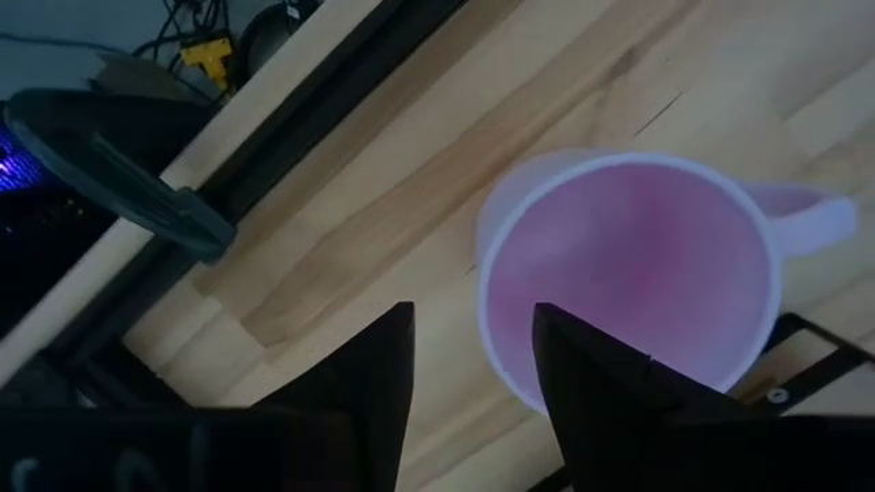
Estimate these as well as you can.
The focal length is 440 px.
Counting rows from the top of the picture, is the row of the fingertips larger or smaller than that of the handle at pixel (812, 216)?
larger
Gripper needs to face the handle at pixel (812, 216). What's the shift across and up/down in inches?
4.0 inches to the right, 0.8 inches up
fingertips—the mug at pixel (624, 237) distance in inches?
about 4.5 inches
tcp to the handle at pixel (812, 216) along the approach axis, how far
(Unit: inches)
about 1.2 inches
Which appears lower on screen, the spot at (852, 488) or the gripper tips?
the spot at (852, 488)
